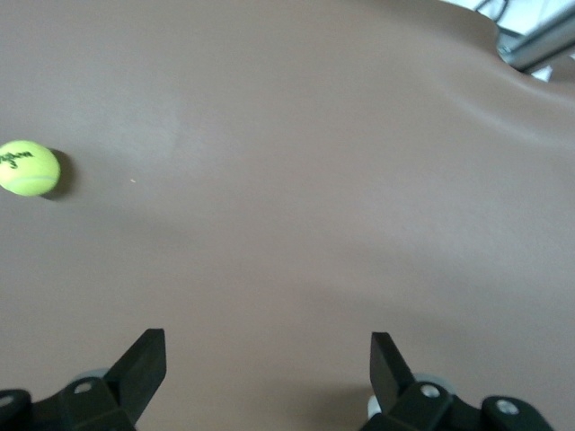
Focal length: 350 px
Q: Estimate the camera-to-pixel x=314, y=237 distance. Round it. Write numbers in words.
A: forty-eight centimetres
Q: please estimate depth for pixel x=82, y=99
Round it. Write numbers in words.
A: forty-six centimetres
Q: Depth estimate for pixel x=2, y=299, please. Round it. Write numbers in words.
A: forty-eight centimetres
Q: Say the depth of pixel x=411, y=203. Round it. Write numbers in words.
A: forty-eight centimetres
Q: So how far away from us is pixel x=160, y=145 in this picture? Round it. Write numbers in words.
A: forty-seven centimetres
